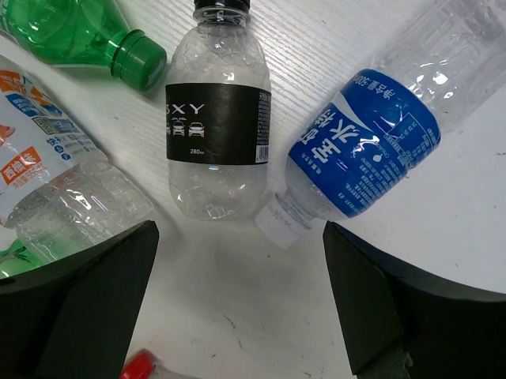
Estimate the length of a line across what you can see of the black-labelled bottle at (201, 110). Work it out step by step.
True size ≈ 6.0 cm
Opposite edges: (165, 110), (270, 110)
Size in the image = 270 − 165 = 105 px
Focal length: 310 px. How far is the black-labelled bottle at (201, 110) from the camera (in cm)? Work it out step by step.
Distance from the camera = focal length × true size ÷ size in the image = 310 × 6.0 ÷ 105 = 17.7 cm
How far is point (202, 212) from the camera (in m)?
0.183
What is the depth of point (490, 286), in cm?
24.8
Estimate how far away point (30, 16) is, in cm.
15.8
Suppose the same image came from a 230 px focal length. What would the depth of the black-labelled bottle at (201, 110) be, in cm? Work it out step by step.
Distance from the camera = focal length × true size ÷ size in the image = 230 × 6.0 ÷ 105 = 13.1 cm
